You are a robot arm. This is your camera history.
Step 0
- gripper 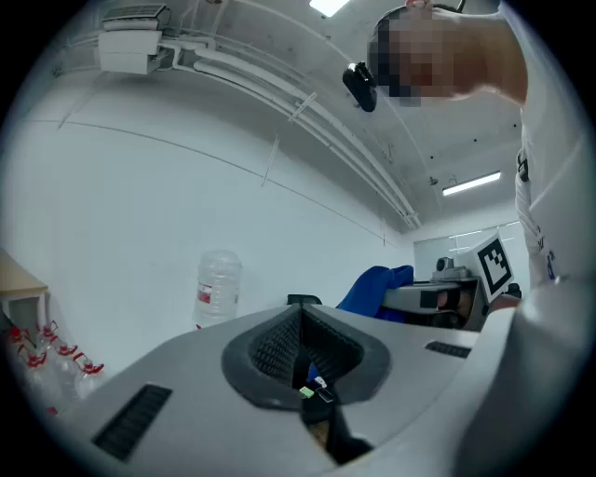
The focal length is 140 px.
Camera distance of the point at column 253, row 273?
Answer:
1.02 m
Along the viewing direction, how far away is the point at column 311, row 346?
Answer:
0.09 m
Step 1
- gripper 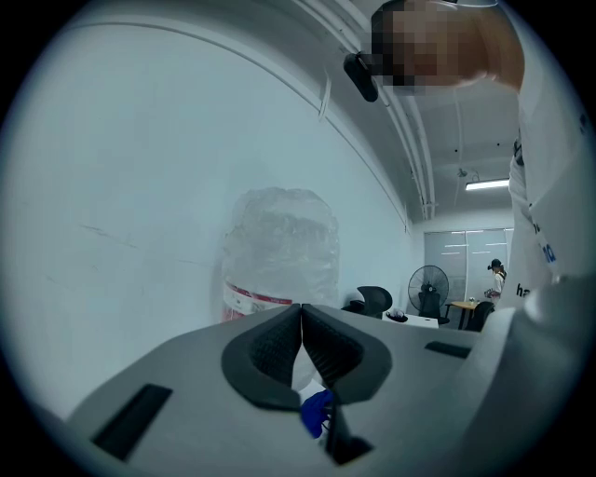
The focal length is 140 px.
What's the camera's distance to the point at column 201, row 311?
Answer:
0.29 m
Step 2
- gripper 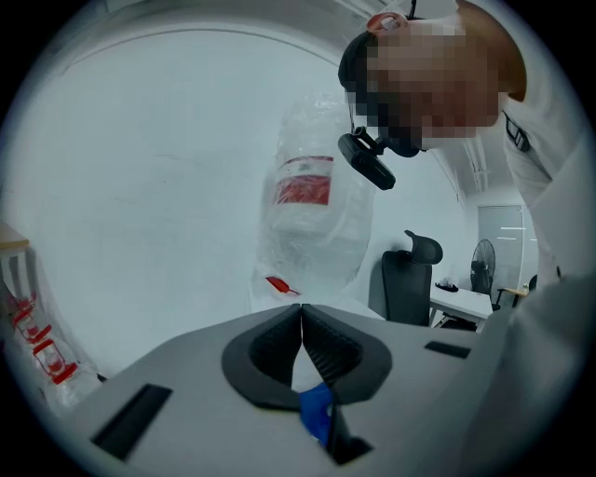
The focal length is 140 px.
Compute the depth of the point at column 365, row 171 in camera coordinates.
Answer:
0.16 m
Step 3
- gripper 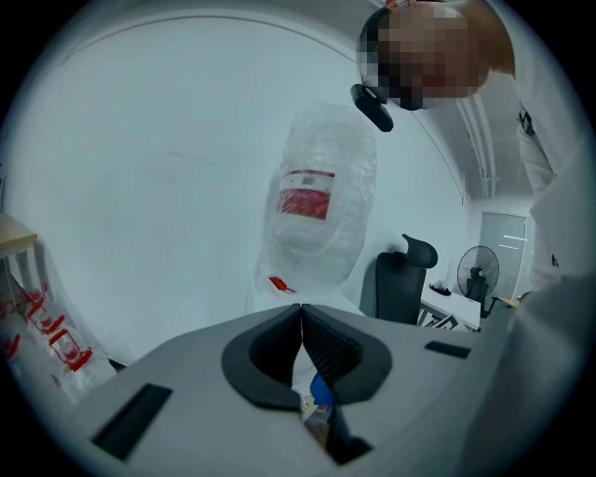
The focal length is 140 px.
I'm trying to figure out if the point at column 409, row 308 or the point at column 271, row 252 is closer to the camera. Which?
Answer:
the point at column 271, row 252
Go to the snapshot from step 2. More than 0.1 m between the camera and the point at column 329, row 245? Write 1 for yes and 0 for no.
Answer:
1
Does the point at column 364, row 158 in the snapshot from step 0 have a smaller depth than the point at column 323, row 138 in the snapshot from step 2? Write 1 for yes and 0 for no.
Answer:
0
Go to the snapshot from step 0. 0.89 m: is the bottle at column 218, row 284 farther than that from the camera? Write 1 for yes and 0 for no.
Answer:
0
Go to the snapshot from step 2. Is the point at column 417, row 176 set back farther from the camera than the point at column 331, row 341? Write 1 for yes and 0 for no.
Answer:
1
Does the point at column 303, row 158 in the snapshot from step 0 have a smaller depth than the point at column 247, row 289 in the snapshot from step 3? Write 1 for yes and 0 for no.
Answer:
0
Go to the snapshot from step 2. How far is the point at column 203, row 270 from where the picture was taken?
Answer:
0.35 m
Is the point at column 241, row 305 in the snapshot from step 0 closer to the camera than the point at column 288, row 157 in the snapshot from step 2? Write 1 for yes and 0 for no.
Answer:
0
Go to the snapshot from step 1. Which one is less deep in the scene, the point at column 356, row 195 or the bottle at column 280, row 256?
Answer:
the bottle at column 280, row 256
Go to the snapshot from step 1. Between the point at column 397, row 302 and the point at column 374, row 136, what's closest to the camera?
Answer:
the point at column 374, row 136
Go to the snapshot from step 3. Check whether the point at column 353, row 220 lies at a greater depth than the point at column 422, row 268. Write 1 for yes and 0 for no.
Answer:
0
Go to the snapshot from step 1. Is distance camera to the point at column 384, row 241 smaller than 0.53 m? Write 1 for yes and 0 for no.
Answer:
0
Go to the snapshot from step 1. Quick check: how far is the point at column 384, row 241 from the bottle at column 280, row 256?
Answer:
1.43 m
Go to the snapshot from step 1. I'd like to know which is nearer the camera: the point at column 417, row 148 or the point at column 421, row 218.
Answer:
the point at column 417, row 148
